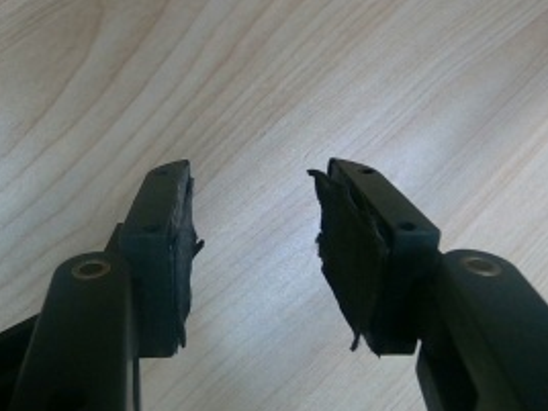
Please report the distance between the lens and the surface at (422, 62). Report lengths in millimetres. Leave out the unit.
205
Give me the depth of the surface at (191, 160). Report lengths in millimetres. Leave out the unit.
172
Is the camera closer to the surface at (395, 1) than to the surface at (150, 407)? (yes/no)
no
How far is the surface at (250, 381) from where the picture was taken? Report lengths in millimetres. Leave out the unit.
173
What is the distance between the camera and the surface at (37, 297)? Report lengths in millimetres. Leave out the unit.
152
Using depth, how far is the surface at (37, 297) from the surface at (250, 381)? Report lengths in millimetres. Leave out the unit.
86
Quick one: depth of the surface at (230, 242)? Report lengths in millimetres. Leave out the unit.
174
